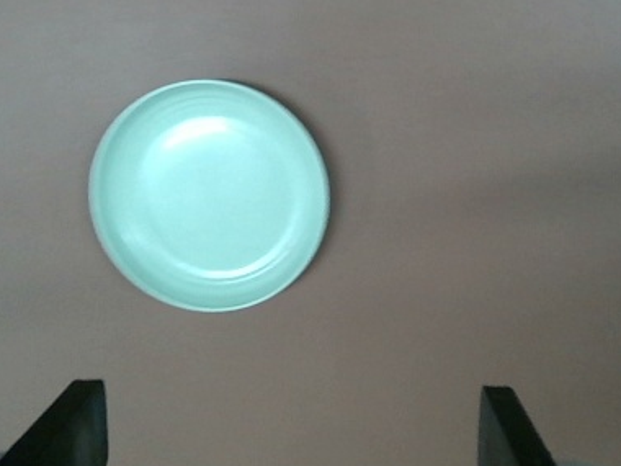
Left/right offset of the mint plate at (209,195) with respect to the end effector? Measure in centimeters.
left 10.0cm
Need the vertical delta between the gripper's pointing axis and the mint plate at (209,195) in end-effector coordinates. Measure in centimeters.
up 1.2cm
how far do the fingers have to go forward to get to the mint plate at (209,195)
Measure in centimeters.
39.3cm
